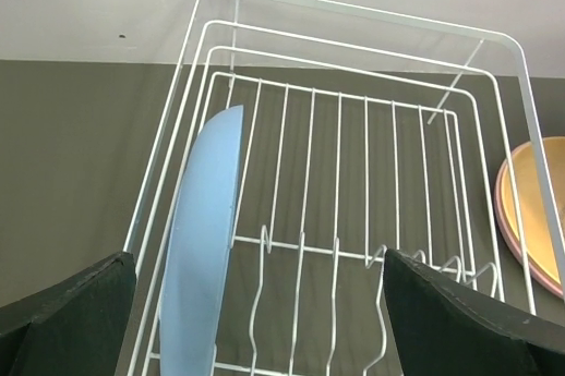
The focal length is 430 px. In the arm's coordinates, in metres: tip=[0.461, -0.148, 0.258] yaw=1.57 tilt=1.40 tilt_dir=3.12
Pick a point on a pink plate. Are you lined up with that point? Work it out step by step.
Pink plate: pixel (550, 288)
Where the gripper would land if it went straight down: (222, 371)
Gap right in the picture ≈ 0.297 m
Gap up in the picture ≈ 0.075 m
Picture right, in the arm's axes = (cos(yaw), sin(yaw)) = (cos(1.57), sin(1.57)) = (0.001, 1.000)
Picture up, in the arm's axes = (-sin(yaw), cos(yaw)) = (-1.000, 0.001)
Move = gap right · picture right + gap up · picture up = 0.297 · (0.001, 1.000) + 0.075 · (-1.000, 0.001) = (-0.075, 0.297) m
Target = tip + move = (0.461, -0.148) + (-0.075, 0.297) = (0.386, 0.149) m
Distance to move = √((-0.075)² + 0.297²) = 0.306 m
Lined up (within 0.02 m)? 0.306 ≥ 0.02, so no
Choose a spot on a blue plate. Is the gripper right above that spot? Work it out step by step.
Blue plate: pixel (200, 282)
Where the gripper would land if it went straight down: (222, 371)
Gap right in the picture ≈ -0.020 m
Gap up in the picture ≈ 0.009 m
Picture right, in the arm's axes = (cos(yaw), sin(yaw)) = (cos(1.57), sin(1.57)) = (0.001, 1.000)
Picture up, in the arm's axes = (-sin(yaw), cos(yaw)) = (-1.000, 0.001)
Move = gap right · picture right + gap up · picture up = -0.020 · (0.001, 1.000) + 0.009 · (-1.000, 0.001) = (-0.009, -0.020) m
Target = tip + move = (0.461, -0.148) + (-0.009, -0.020) = (0.452, -0.168) m
Distance to move = √((-0.009)² + (-0.020)²) = 0.022 m
Lined up (within 0.02 m)? 0.022 ≥ 0.02, so no
